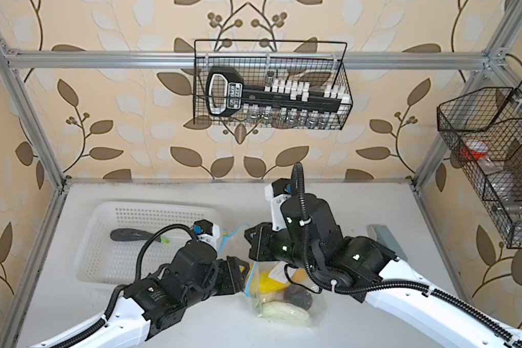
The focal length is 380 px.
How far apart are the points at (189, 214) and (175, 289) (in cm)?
44.3
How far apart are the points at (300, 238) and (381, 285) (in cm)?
12.7
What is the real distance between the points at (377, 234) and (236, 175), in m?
0.470
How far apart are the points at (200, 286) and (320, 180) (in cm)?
77.0
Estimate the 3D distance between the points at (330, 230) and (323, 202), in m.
0.044
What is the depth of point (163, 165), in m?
1.219
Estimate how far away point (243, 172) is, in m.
1.247
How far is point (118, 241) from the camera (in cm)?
108.0
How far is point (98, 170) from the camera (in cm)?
124.5
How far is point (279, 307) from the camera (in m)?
0.882
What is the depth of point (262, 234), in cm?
64.5
